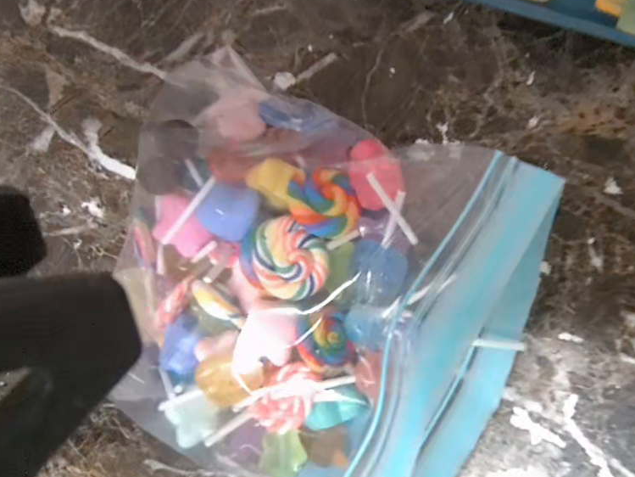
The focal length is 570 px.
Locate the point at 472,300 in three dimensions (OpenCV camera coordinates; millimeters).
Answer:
(48, 18, 167)

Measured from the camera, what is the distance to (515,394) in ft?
0.61

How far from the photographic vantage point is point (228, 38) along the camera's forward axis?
0.24m

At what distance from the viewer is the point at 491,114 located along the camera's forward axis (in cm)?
19.2

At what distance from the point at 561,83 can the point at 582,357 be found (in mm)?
85

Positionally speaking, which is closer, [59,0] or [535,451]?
[535,451]

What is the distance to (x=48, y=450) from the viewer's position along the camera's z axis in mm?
94

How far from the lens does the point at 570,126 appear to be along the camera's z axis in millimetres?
179

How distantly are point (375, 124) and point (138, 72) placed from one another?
4.43 inches

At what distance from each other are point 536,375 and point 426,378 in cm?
4.4

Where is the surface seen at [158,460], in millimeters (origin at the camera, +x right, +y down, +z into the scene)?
(-66, 91, 262)

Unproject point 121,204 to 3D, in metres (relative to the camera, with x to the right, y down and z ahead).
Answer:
(-0.081, -0.013, 0.272)

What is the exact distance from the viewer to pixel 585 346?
17.5 cm

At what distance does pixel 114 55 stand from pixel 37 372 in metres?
0.21

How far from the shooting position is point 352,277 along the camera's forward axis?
7.54 inches

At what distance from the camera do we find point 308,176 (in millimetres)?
205

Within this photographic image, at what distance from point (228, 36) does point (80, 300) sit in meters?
0.17

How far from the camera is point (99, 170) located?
278 mm

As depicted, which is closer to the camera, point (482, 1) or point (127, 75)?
point (482, 1)

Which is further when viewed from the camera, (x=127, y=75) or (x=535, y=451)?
(x=127, y=75)

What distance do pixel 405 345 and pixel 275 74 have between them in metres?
0.12
